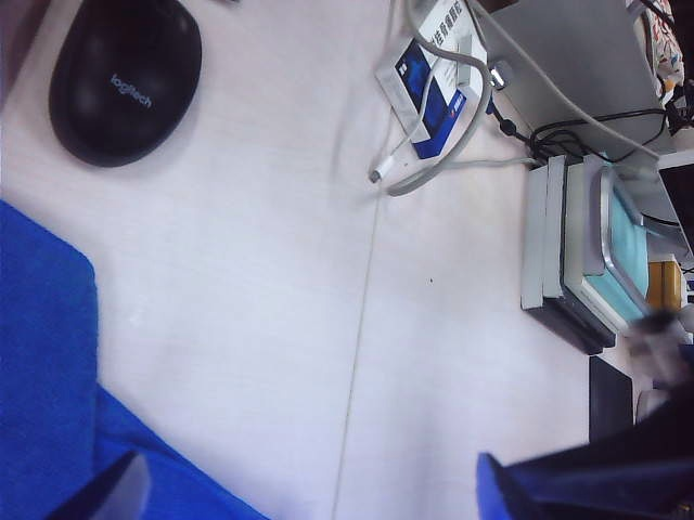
Prompt: After a pan to centre the black mouse that stops halfway, on which side of centre does the black mouse remain, left or right?
Response: Left.

Prompt: If I tell the robot to shift its gripper leftward in the camera frame, will that help it reach the bright blue rag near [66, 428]?
Response: Yes.

